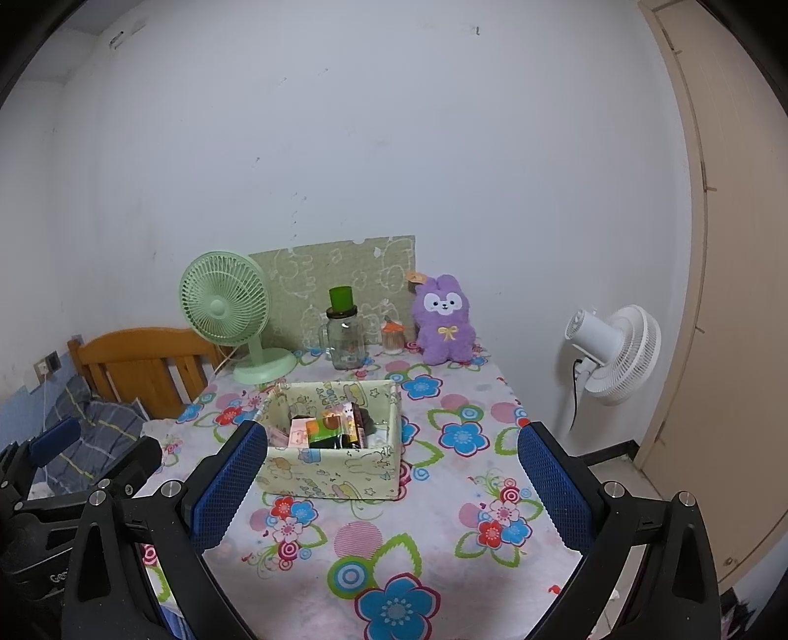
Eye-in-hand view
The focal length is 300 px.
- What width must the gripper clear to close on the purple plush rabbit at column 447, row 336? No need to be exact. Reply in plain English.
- Looks like 0.12 m.
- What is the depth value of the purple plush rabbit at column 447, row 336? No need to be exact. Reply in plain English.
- 0.68 m.
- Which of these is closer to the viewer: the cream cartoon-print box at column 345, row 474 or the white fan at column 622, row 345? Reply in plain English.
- The cream cartoon-print box, by the look of it.
